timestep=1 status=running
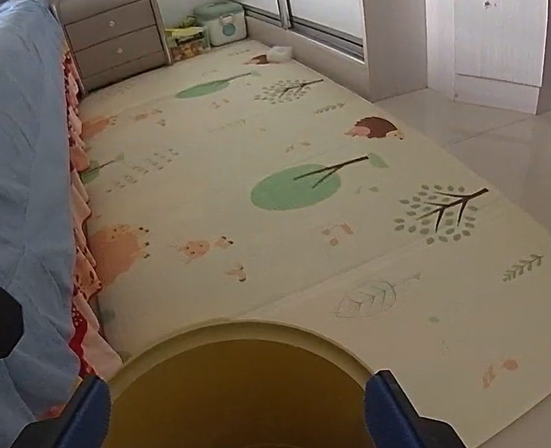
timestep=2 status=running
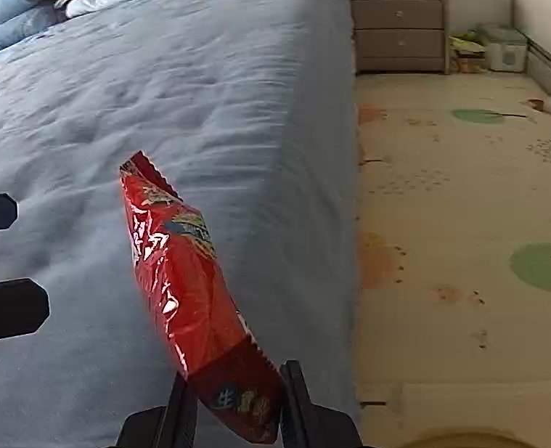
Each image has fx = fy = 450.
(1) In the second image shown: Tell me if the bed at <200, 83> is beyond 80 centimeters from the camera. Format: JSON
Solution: {"value": false}
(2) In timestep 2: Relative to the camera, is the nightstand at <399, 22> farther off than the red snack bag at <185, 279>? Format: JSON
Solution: {"value": true}
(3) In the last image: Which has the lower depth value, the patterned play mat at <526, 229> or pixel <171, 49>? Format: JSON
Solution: {"value": "pixel <171, 49>"}
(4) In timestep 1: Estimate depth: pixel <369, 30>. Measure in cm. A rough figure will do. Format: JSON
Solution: {"value_cm": 122}
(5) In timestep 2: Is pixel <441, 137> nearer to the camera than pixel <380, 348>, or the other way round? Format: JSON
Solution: {"value": "pixel <380, 348>"}
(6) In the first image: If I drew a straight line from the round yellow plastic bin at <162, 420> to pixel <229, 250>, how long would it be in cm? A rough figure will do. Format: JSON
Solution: {"value_cm": 48}
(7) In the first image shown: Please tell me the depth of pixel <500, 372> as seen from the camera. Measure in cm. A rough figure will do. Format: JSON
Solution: {"value_cm": 60}
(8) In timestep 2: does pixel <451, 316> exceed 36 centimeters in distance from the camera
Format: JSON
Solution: {"value": true}
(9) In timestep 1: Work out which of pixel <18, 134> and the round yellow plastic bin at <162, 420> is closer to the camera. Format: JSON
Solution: {"value": "round yellow plastic bin at <162, 420>"}
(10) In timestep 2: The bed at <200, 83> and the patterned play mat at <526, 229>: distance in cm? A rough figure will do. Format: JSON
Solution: {"value_cm": 85}
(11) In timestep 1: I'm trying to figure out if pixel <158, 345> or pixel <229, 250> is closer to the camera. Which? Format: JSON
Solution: {"value": "pixel <158, 345>"}
